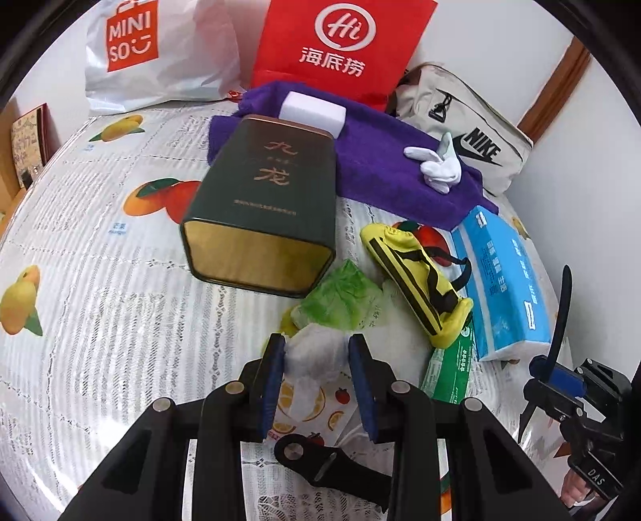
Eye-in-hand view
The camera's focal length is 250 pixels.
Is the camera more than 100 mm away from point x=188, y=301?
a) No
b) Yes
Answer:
b) Yes
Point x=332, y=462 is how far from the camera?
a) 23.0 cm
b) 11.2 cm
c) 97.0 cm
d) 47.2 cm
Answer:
b) 11.2 cm
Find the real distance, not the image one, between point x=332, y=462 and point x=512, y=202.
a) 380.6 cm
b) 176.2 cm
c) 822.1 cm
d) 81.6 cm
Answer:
d) 81.6 cm
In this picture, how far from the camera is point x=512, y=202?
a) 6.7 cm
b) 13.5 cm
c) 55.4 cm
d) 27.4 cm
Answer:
c) 55.4 cm
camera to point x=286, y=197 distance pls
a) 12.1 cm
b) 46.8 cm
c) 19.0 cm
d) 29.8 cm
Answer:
a) 12.1 cm
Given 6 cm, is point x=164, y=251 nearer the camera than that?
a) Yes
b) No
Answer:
b) No
